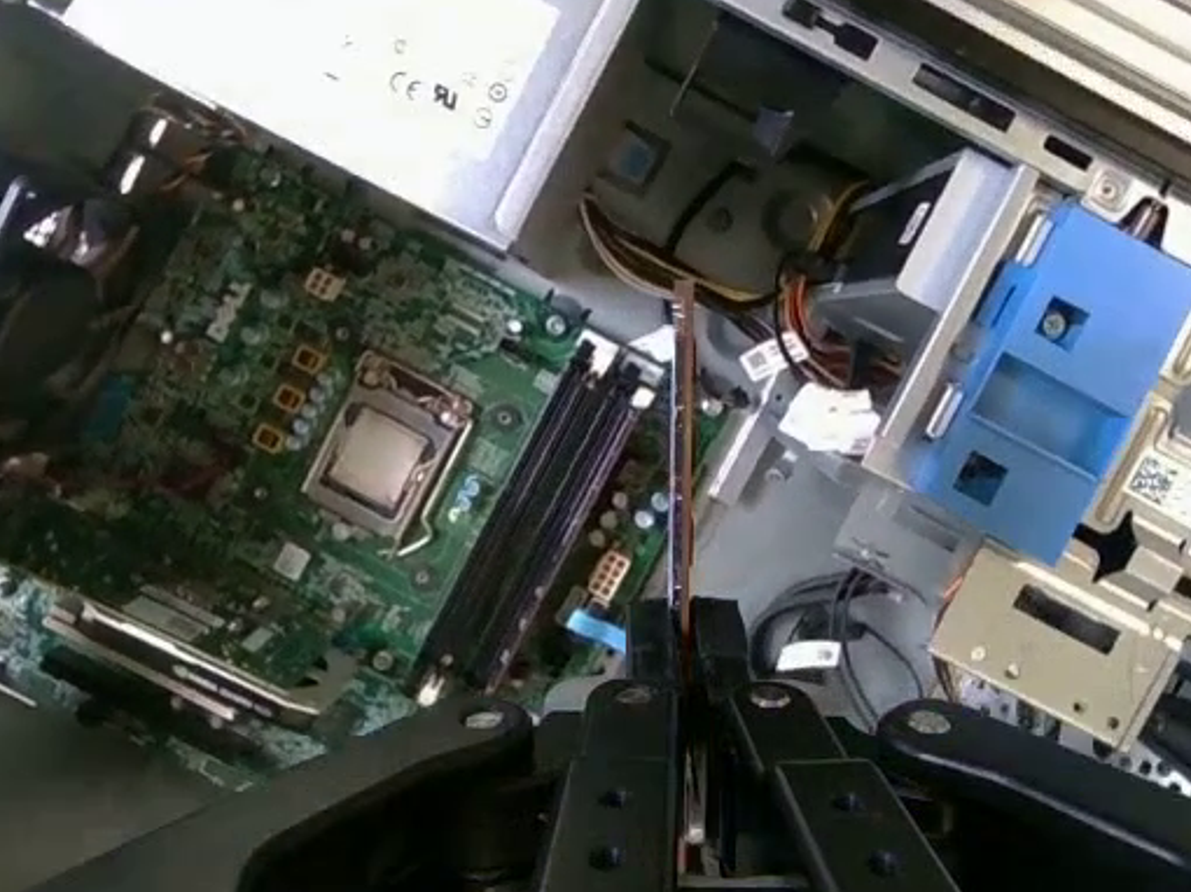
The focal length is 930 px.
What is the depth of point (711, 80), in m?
0.238
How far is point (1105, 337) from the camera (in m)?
0.227
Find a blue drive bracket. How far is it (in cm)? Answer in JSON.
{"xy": [1040, 381], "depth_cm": 23.3}
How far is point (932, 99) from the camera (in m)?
0.227
